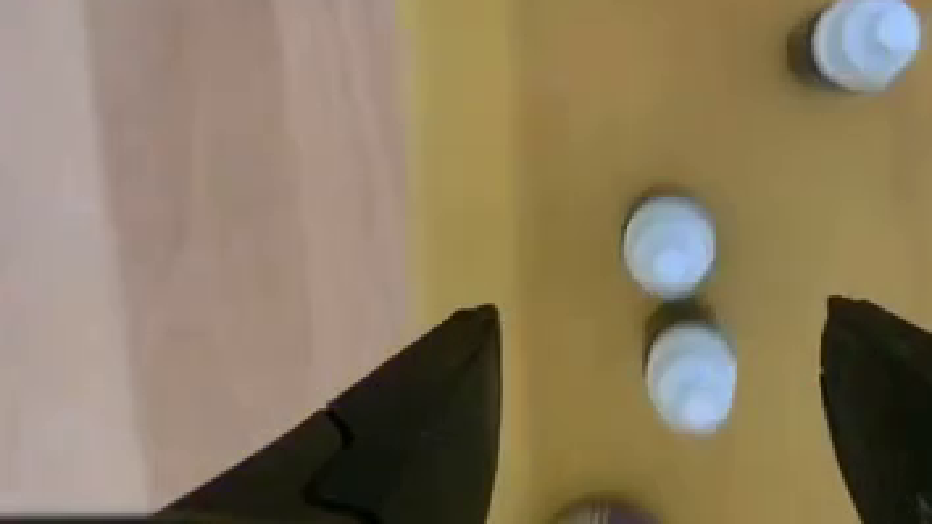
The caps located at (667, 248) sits 4.7 cm from the gripper's fingertips.
